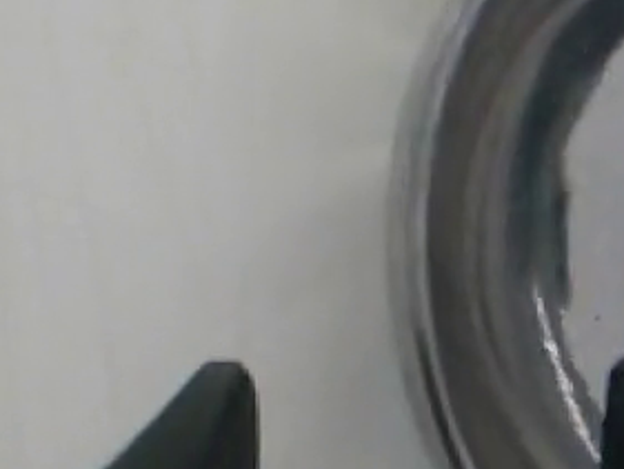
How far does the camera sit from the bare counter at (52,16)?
roughly 196 millimeters
